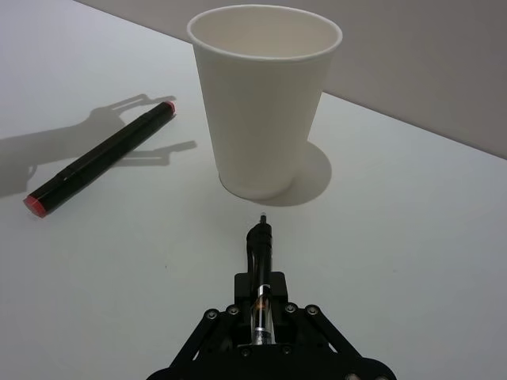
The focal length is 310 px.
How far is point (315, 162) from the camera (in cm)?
28.6
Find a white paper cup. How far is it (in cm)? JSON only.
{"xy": [287, 39], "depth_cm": 21.4}
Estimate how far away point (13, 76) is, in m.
0.37
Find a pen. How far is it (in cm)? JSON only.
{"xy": [90, 165], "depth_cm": 24.7}
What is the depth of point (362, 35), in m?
0.30
